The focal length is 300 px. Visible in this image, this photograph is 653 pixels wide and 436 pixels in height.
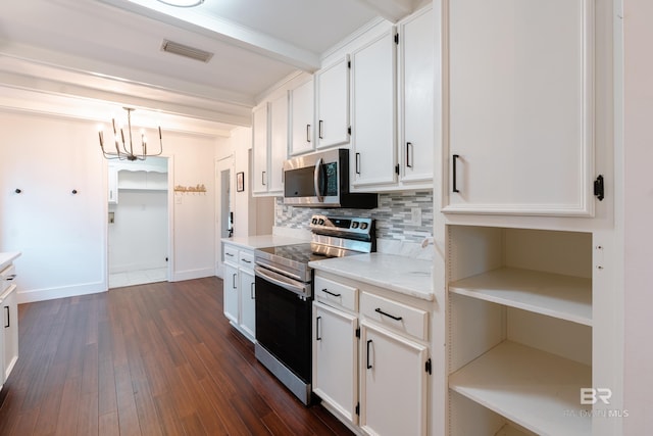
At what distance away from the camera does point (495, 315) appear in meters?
1.46

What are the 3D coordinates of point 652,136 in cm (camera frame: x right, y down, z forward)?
(68, -17, 63)

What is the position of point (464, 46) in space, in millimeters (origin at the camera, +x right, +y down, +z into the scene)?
(521, -646, 1127)

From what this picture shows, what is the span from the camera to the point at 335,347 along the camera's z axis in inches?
67.1

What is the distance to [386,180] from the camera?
1.85 metres

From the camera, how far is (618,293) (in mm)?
793

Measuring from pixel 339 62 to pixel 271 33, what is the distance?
0.51 meters

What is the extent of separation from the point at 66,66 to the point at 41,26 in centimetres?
42

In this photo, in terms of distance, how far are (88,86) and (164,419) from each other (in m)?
3.01

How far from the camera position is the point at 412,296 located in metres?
1.29

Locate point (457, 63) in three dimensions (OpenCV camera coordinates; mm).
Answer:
(502, -590, 1146)

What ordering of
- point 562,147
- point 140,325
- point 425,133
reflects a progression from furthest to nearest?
point 140,325, point 425,133, point 562,147

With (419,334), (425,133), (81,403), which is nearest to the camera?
(419,334)

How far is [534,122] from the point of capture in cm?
95

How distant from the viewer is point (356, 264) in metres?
1.78

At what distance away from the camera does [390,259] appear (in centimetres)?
195

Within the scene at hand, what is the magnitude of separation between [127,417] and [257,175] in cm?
233

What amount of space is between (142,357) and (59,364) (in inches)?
24.6

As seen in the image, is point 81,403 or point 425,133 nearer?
point 425,133

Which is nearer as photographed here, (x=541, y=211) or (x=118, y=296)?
(x=541, y=211)

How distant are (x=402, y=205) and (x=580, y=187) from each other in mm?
1283

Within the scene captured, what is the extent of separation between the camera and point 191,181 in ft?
17.3

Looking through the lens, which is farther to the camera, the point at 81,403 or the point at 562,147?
the point at 81,403
